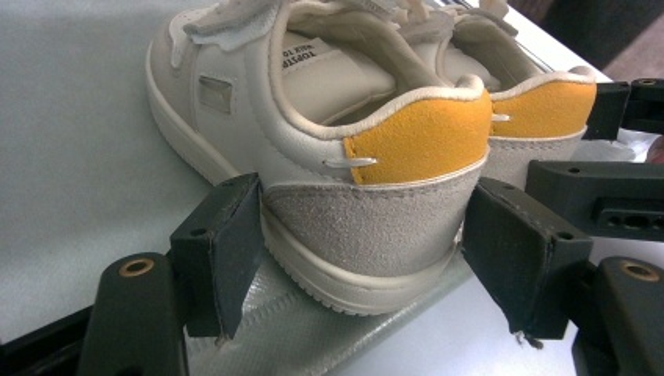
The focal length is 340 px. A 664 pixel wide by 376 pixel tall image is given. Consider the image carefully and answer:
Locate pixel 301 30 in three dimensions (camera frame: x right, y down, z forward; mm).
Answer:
(-10, -50, 107)

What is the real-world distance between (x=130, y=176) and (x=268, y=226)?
0.222ft

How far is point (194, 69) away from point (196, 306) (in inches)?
2.71

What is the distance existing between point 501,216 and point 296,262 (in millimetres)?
55

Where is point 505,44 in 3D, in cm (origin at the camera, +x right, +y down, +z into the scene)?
(6.8, -5.6, 13.2)

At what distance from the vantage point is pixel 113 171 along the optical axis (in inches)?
5.06

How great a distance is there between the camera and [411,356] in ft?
0.394

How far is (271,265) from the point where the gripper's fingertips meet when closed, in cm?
3.7

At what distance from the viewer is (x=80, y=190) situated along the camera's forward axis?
0.395 ft

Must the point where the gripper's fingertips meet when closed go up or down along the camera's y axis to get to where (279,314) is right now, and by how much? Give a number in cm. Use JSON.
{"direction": "down", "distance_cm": 3.4}

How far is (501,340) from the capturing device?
0.437 ft

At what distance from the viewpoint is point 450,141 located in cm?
7.6

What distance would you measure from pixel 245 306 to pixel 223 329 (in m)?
0.042

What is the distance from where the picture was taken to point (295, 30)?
0.108 m

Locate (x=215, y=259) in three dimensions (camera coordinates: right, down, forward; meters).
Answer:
(-0.023, 0.014, 0.067)

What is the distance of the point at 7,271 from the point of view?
0.326 feet

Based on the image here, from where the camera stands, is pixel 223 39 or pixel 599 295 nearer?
pixel 599 295

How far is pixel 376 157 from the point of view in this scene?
0.076 m

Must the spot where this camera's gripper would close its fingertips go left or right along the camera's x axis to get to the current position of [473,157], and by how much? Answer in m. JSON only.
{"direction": "right", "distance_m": 0.024}

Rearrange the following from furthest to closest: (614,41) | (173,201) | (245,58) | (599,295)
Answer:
1. (614,41)
2. (173,201)
3. (245,58)
4. (599,295)

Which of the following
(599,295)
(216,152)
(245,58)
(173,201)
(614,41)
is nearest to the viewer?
(599,295)

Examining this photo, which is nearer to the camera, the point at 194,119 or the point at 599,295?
the point at 599,295

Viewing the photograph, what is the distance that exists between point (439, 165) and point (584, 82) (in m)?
0.077

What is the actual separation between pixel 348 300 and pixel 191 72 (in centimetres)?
8.4

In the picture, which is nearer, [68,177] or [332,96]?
[332,96]

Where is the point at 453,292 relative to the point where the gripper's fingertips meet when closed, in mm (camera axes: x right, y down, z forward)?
(41, 36, 27)

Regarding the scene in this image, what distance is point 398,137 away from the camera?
7.5cm
